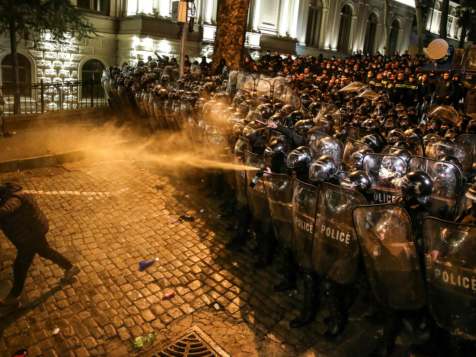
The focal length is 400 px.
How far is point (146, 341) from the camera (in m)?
4.102
